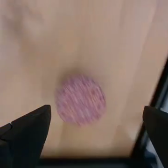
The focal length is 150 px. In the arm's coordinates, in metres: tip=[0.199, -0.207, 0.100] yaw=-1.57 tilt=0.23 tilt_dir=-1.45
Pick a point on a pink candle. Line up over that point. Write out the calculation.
Pink candle: pixel (80, 100)
Where the gripper would land: (76, 81)
Error right in the picture ≈ 0.003 m
Error up in the picture ≈ -0.022 m
Picture right, in the arm's axes = (cos(yaw), sin(yaw)) = (cos(-1.57), sin(-1.57)) = (0.001, -1.000)
Picture up, in the arm's axes = (-sin(yaw), cos(yaw)) = (1.000, 0.001)
Move = error right × picture right + error up × picture up = 0.003 × (0.001, -1.000) + (-0.022) × (1.000, 0.001) = (-0.022, -0.003) m
Goal = tip + move = (0.199, -0.207) + (-0.022, -0.003) = (0.177, -0.210) m
Length of the move = √((-0.022)² + (-0.003)²) = 0.022 m
Lined up already (within 0.02 m)? 0.022 ≥ 0.02, so no
